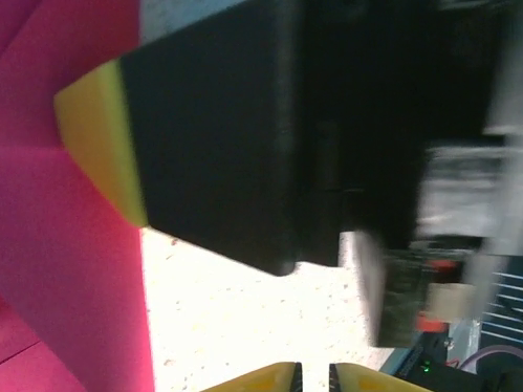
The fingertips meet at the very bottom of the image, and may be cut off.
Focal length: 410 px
The gripper tips — how far from the paper at pixel 59,275? No need to be exact.
=> 8 centimetres
